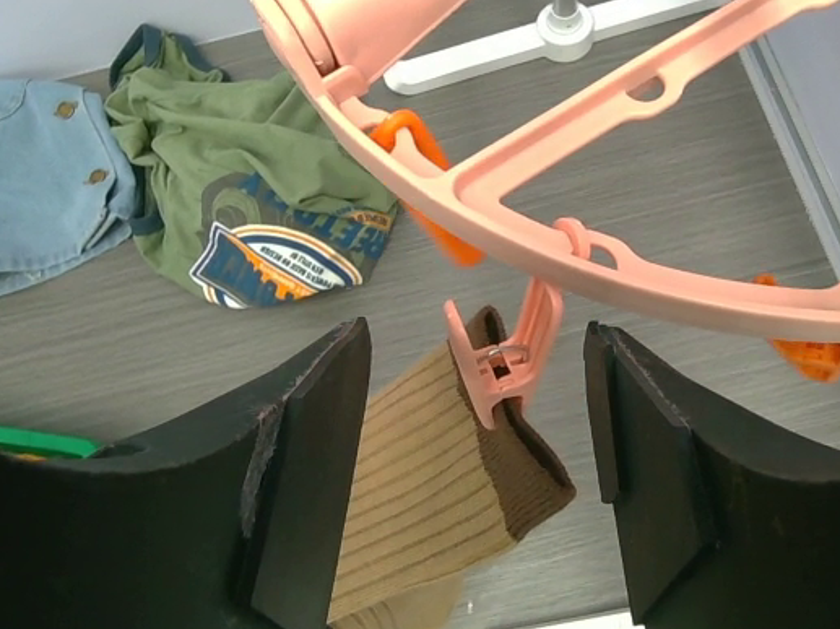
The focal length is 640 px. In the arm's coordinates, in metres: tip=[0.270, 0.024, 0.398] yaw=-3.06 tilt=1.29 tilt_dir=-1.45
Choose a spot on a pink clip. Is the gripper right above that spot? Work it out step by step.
Pink clip: at (514, 377)
Spot straight below the gripper: (497, 378)
Gap right in the image ≈ 0.005 m
Gap up in the image ≈ 0.000 m
Image right, in the arm's axes = (cos(yaw), sin(yaw)) = (cos(-3.06), sin(-3.06)) = (-0.997, -0.082)
Image up, in the arm's axes = (-sin(yaw), cos(yaw)) = (0.082, -0.997)
Move = gap right × image right + gap up × image up = 0.005 × (-0.997, -0.082) + 0.000 × (0.082, -0.997) = (-0.005, 0.000) m
Goal = tip + move = (0.270, 0.024) + (-0.005, 0.000) = (0.265, 0.024) m
Length of the move = √((-0.005)² + 0.000²) = 0.005 m
Lined up (within 0.02 m)? 0.005 < 0.02, so yes
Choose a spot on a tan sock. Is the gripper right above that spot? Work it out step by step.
Tan sock: at (449, 491)
Spot straight below the gripper: (497, 378)
Gap right in the image ≈ -0.019 m
Gap up in the image ≈ -0.030 m
Image right, in the arm's axes = (cos(yaw), sin(yaw)) = (cos(-3.06), sin(-3.06)) = (-0.997, -0.082)
Image up, in the arm's axes = (-sin(yaw), cos(yaw)) = (0.082, -0.997)
Move = gap right × image right + gap up × image up = -0.019 × (-0.997, -0.082) + (-0.030) × (0.082, -0.997) = (0.016, 0.031) m
Goal = tip + move = (0.270, 0.024) + (0.016, 0.031) = (0.286, 0.055) m
Length of the move = √(0.016² + 0.031²) = 0.035 m
Lined up (within 0.02 m)? 0.035 ≥ 0.02, so no
